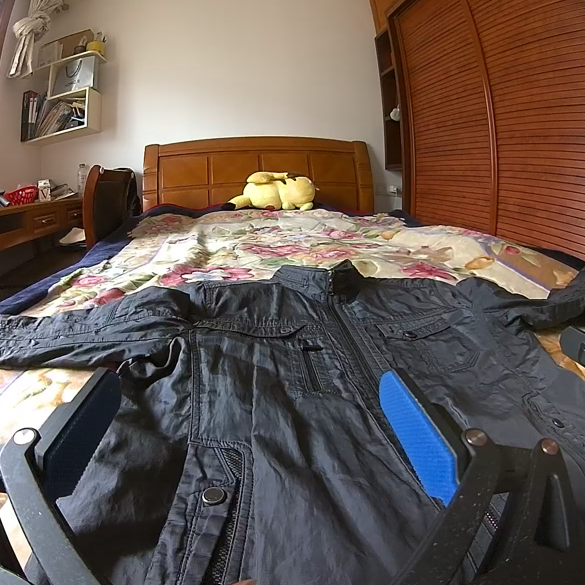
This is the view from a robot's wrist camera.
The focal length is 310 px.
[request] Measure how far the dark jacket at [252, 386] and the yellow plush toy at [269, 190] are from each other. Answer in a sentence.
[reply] The estimated distance from the yellow plush toy at [269, 190] to the dark jacket at [252, 386] is 141 centimeters.
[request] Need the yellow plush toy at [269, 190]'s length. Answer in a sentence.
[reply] From one end to the other, the yellow plush toy at [269, 190] is roughly 38 centimeters.
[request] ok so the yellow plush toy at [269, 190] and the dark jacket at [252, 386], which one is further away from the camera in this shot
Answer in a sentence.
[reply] Of the yellow plush toy at [269, 190] and the dark jacket at [252, 386], the one farther from the camera is the yellow plush toy.
